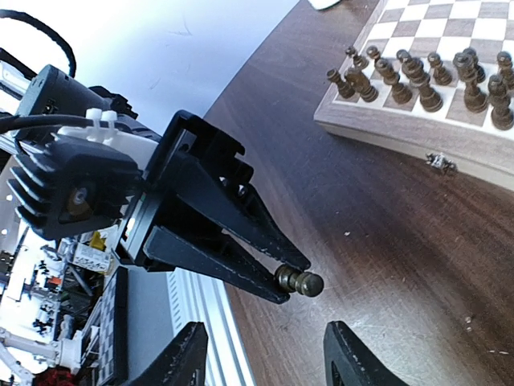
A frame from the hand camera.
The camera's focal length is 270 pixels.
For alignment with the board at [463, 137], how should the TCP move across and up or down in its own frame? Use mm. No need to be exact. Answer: 135 right and 61 up
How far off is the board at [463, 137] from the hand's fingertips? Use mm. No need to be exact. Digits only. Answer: 172
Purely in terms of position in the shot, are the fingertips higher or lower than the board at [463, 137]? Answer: lower
